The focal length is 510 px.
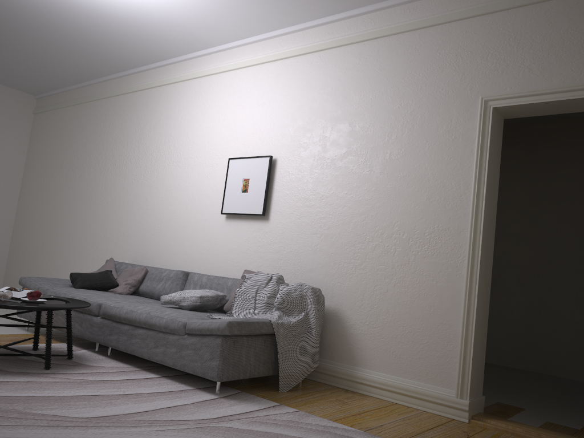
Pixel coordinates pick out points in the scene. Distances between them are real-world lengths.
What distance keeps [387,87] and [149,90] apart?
3426 mm

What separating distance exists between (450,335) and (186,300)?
2044 mm

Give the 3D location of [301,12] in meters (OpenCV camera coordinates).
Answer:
(-0.10, -1.89, 4.61)

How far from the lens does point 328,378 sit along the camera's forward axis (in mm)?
4044

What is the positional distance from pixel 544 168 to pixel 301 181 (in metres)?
3.70

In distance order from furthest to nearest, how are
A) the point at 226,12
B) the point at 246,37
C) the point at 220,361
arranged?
the point at 246,37, the point at 226,12, the point at 220,361

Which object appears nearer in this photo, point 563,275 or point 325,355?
point 325,355

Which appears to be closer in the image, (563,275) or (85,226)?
(563,275)

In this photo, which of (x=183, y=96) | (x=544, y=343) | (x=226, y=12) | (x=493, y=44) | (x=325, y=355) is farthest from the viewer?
(x=544, y=343)

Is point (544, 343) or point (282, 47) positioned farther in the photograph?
point (544, 343)

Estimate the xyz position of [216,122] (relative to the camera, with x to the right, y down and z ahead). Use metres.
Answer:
(-1.03, -1.04, 5.41)

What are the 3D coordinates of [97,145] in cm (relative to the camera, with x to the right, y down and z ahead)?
(-291, -101, 685)

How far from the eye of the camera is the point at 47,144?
305 inches

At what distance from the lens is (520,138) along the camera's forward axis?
680 centimetres

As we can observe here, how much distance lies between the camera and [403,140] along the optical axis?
400 cm

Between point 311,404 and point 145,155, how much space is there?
3948 mm

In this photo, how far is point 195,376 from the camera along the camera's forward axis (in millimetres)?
3727

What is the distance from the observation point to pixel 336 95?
4.48m

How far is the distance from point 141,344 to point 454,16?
3411 millimetres

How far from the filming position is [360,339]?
3.95m

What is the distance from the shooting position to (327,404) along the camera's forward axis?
3.42 m

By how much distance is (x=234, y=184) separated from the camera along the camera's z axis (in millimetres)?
4999

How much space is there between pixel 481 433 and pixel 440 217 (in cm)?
147
